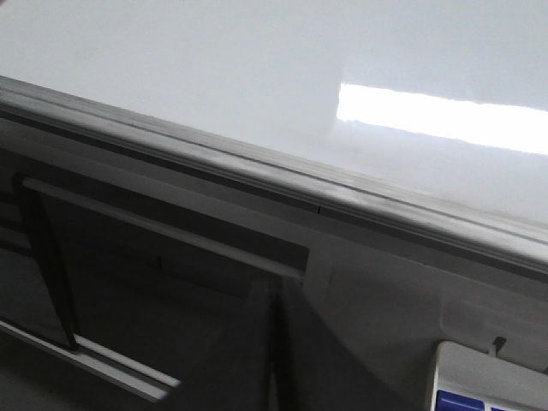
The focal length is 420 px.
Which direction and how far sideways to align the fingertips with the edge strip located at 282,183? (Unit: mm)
right: 4
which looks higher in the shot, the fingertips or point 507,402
The fingertips.
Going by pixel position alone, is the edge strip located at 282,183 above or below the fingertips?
Above.
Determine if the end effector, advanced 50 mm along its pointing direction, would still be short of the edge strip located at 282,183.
Yes.
